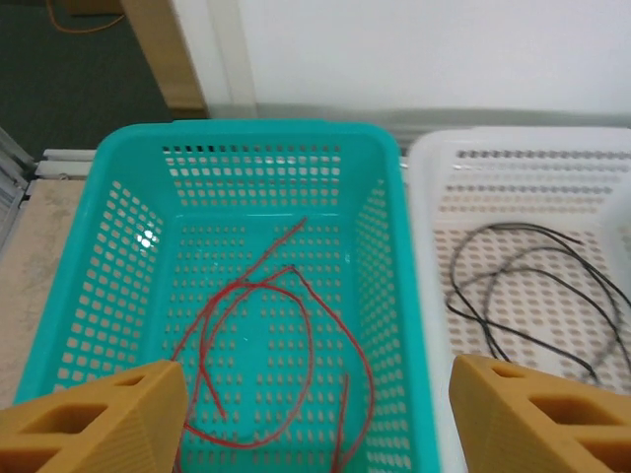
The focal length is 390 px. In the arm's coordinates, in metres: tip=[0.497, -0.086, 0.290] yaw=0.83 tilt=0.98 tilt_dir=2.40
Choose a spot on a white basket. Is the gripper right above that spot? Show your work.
White basket: pixel (562, 179)
Going straight down, the gripper lands at: (310, 431)
Offset right in the picture ≈ 0.243 m
Offset up in the picture ≈ 0.217 m
Picture right, in the arm's axes = (cos(yaw), sin(yaw)) = (cos(0.83), sin(0.83)) = (0.675, 0.738)
Picture up, in the arm's axes = (-sin(yaw), cos(yaw)) = (-0.738, 0.675)
Move = offset right * picture right + offset up * picture up = 0.243 * (0.675, 0.738) + 0.217 * (-0.738, 0.675) = (0.004, 0.326) m
Target = tip + move = (0.497, -0.086) + (0.004, 0.326) = (0.501, 0.240) m
Length of the move = sqrt(0.004^2 + 0.326^2) = 0.326 m
Lined up (within 0.02 m)? 0.326 >= 0.02, so no
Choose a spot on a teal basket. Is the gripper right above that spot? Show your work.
Teal basket: pixel (187, 201)
Going straight down, the gripper lands at: (310, 431)
Offset right in the picture ≈ -0.133 m
Offset up in the picture ≈ 0.213 m
Picture right, in the arm's axes = (cos(yaw), sin(yaw)) = (cos(0.83), sin(0.83)) = (0.675, 0.738)
Picture up, in the arm's axes = (-sin(yaw), cos(yaw)) = (-0.738, 0.675)
Move = offset right * picture right + offset up * picture up = -0.133 * (0.675, 0.738) + 0.213 * (-0.738, 0.675) = (-0.247, 0.046) m
Target = tip + move = (0.497, -0.086) + (-0.247, 0.046) = (0.250, -0.040) m
Length of the move = sqrt((-0.247)^2 + 0.046^2) = 0.251 m
Lined up (within 0.02 m)? 0.251 >= 0.02, so no
